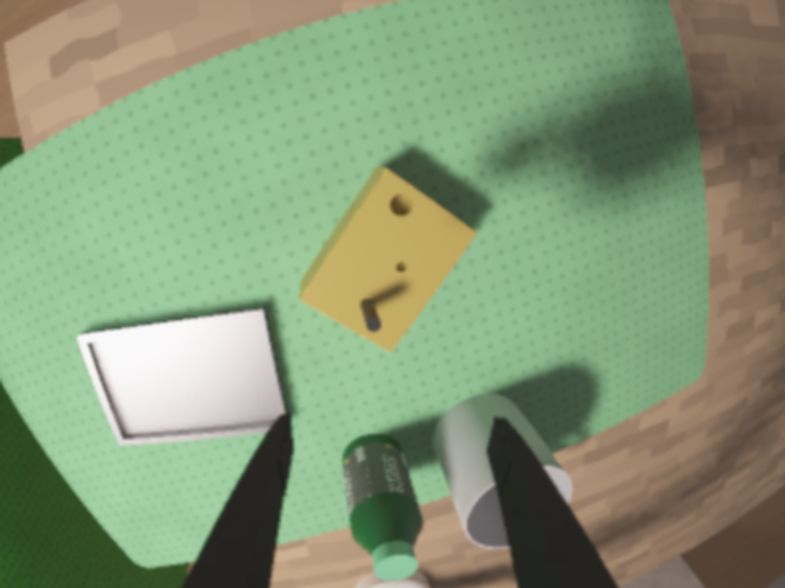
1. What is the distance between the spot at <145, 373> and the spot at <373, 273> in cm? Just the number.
20.3
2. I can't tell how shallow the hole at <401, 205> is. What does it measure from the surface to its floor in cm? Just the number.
1.4
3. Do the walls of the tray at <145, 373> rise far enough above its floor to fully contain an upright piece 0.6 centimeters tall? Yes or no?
Yes
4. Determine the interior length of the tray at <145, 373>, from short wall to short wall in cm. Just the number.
14.4
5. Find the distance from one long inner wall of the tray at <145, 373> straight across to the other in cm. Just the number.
9.4
